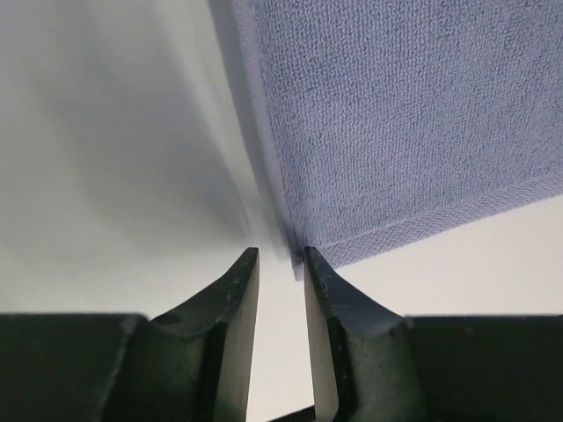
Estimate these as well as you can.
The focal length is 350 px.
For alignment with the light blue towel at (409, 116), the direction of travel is right.
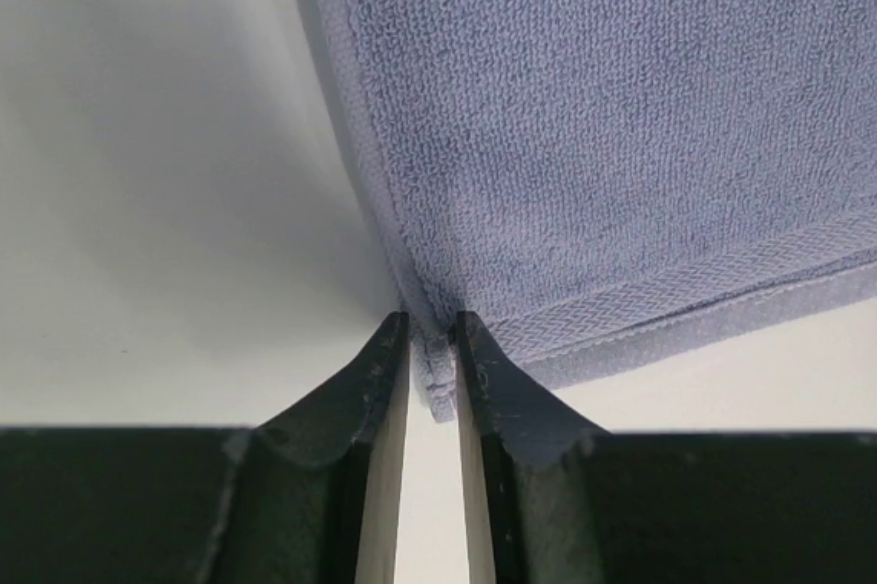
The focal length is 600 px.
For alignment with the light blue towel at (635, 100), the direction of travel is right.
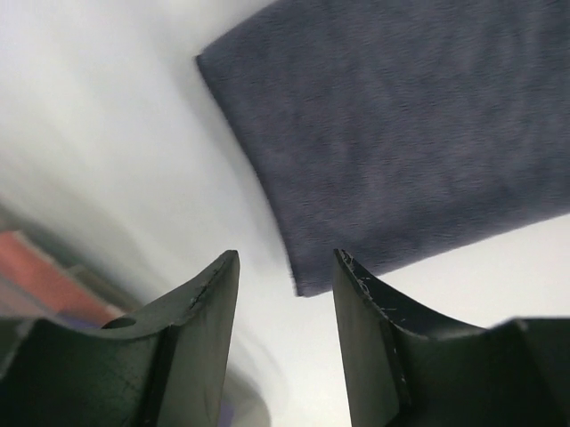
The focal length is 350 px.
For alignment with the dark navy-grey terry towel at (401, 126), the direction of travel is right.
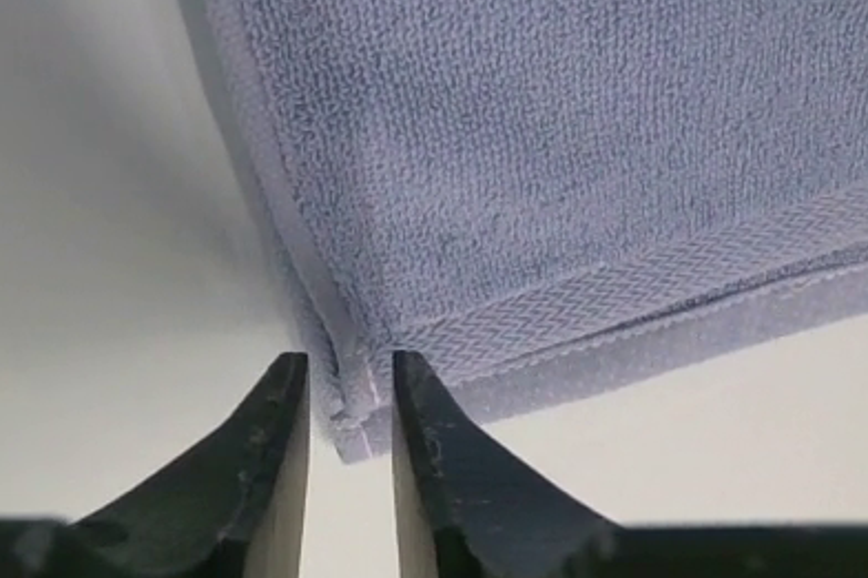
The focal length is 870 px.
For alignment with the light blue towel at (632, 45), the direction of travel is right.
